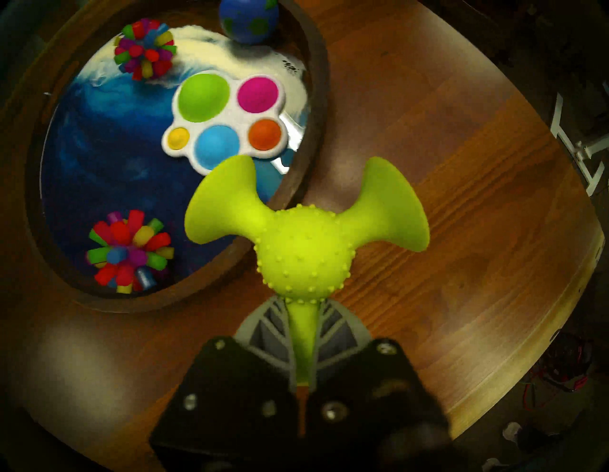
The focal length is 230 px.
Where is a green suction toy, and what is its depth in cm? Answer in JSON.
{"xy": [305, 246], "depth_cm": 9.9}
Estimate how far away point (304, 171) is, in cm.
18.8
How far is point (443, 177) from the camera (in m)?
0.23
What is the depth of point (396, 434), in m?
0.05
